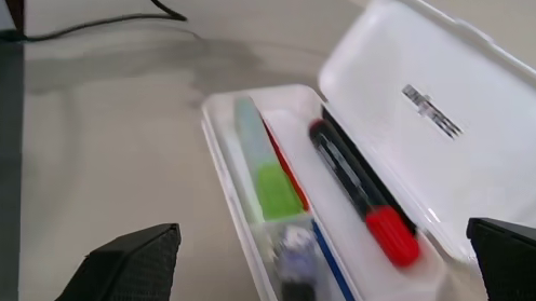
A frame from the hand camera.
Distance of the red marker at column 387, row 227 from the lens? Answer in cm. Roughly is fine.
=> 24 cm from the camera.
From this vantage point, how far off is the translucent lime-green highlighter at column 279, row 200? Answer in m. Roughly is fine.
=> It's 0.25 m away.
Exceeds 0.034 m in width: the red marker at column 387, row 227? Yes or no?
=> No
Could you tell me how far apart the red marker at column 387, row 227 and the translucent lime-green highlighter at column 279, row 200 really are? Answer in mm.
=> Around 63 mm.
